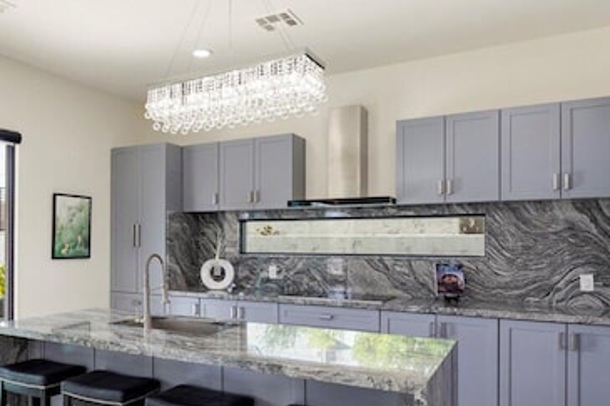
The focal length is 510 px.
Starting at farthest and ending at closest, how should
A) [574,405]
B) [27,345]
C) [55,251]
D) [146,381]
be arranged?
[55,251]
[574,405]
[27,345]
[146,381]

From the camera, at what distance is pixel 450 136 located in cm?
449

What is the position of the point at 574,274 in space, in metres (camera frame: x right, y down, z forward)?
(2.03, 0.58, 4.36)

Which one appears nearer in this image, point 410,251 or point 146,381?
point 146,381

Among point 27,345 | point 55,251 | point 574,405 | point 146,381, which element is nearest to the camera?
point 146,381

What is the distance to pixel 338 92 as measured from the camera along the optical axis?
5255mm

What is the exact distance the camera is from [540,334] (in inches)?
152

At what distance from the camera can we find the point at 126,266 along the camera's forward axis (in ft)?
17.3

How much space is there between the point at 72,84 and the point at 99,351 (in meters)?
3.27

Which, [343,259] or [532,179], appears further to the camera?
[343,259]

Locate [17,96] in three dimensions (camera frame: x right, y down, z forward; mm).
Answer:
(-2588, -976, 4387)

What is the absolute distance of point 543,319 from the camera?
3841mm

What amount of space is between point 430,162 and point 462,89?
0.76m

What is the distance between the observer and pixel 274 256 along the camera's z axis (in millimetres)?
5315

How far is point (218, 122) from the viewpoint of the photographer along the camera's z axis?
3.18 metres

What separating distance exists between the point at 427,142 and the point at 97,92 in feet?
11.1

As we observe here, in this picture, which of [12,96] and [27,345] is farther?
[12,96]

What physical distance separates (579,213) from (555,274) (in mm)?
499

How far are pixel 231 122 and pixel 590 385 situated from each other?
118 inches

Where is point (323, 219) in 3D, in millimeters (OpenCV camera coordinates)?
(156, 178, 5181)

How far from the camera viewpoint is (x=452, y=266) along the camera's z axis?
463 centimetres

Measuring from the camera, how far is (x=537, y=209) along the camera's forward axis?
4484 mm

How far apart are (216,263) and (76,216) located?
4.95 feet
